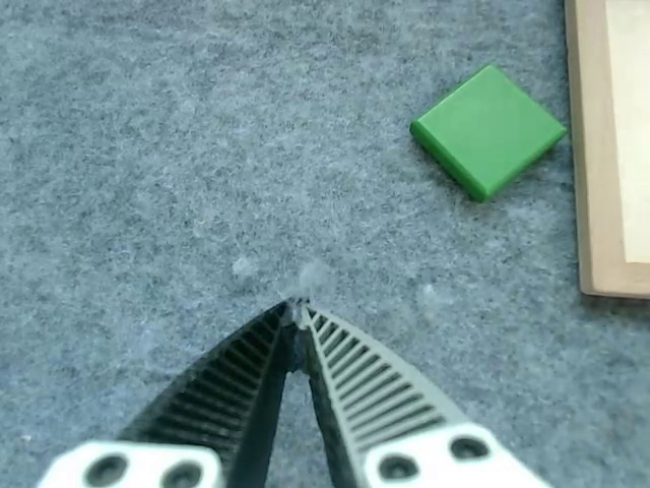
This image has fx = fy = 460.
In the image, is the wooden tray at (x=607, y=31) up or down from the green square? Up
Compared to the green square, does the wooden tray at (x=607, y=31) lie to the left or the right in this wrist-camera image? Right
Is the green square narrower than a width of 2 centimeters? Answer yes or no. No
